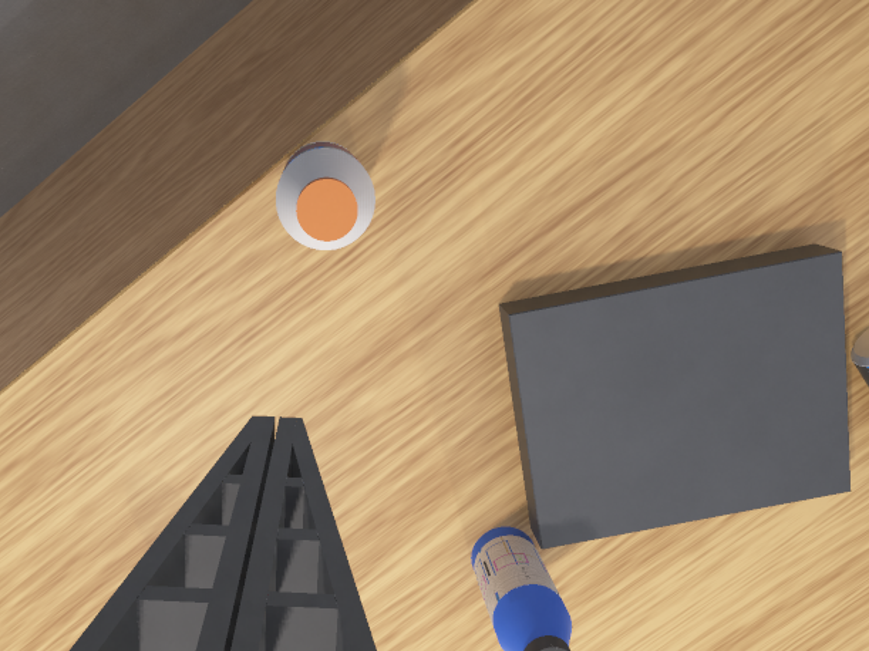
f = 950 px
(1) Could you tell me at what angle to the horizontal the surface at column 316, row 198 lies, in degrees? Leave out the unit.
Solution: 0
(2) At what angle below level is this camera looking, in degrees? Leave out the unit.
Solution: 75
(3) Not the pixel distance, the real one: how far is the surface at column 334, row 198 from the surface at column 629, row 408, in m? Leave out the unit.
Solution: 0.283
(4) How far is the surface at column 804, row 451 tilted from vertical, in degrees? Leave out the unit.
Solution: 90
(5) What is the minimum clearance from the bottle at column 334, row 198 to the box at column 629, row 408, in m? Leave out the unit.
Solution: 0.117
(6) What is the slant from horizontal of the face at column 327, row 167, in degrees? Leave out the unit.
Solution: 68
